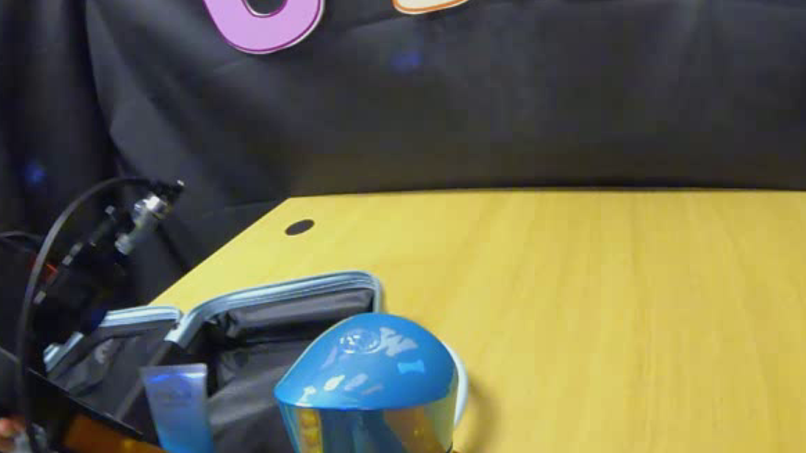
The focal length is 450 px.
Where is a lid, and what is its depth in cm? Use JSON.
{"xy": [375, 366], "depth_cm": 9.5}
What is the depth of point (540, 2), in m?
0.498
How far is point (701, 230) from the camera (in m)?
0.473
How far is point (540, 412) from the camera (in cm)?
33.3
